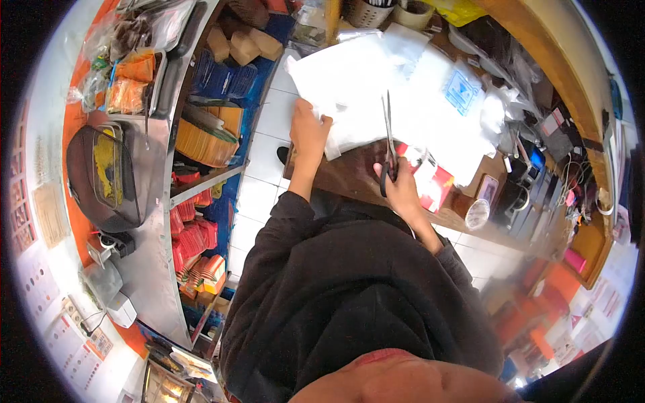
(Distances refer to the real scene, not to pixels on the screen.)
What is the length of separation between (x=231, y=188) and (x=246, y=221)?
0.970 feet

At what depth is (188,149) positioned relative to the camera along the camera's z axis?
3.075 feet

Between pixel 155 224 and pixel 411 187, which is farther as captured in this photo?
pixel 155 224

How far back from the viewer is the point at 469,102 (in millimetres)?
423

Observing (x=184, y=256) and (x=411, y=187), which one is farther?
(x=184, y=256)

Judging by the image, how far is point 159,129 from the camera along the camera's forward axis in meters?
0.427

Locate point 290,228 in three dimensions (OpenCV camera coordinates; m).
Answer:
(-0.067, 0.058, 0.363)

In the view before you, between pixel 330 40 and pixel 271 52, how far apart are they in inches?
27.32

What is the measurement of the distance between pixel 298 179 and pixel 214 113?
928 millimetres

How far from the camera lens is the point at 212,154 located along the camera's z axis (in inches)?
39.69

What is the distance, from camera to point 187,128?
0.872 metres

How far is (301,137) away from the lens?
15.80 inches

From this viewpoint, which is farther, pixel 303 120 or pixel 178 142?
pixel 178 142

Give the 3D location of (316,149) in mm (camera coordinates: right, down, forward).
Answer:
(-23, -93, 406)

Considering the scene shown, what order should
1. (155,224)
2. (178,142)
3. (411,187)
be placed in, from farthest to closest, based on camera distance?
(178,142) > (155,224) > (411,187)

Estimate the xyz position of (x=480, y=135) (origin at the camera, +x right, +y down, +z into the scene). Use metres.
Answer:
(0.428, -0.172, 0.448)

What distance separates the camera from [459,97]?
0.419m

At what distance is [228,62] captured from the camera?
838mm

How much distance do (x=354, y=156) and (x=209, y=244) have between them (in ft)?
4.074

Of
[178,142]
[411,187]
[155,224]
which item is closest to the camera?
[411,187]

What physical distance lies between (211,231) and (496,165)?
5.191 ft

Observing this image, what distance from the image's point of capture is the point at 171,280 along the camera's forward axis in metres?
0.594

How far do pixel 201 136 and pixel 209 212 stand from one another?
0.561 m
